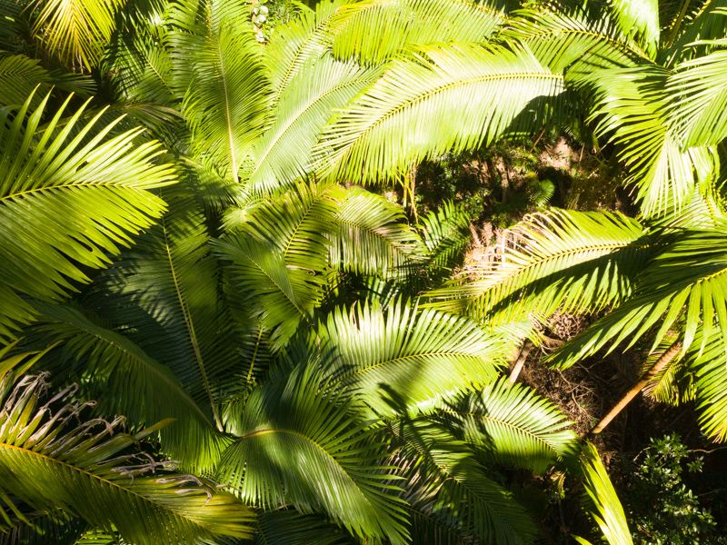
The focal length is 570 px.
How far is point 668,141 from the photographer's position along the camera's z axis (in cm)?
292

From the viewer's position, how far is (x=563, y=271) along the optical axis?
318 centimetres

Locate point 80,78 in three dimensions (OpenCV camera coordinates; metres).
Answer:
(-2.31, -1.59, 4.58)

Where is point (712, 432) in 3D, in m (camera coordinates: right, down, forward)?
(2.01, 0.92, 3.31)

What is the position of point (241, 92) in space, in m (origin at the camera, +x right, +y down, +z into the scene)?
(-0.96, -1.42, 4.44)

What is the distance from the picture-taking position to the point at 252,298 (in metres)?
3.52

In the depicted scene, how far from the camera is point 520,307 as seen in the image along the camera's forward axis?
127 inches

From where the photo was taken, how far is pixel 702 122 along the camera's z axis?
269 centimetres

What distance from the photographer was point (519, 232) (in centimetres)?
354

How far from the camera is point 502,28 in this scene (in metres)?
3.79

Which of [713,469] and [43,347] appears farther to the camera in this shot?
[713,469]

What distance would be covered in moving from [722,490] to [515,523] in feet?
8.60

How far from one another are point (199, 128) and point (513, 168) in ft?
11.7

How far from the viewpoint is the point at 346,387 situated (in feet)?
10.5

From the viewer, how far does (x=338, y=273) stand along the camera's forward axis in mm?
4356

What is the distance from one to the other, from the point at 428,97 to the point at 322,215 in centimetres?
114

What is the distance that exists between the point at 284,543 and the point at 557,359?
72.3 inches

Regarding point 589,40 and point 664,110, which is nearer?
point 664,110

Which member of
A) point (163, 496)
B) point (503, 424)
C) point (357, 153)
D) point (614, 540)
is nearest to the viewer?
point (163, 496)

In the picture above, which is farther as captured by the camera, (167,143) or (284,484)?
(167,143)

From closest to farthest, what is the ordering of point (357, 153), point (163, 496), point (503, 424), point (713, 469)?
1. point (163, 496)
2. point (357, 153)
3. point (503, 424)
4. point (713, 469)

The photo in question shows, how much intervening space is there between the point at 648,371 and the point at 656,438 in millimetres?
1607

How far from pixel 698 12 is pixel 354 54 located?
7.40 ft
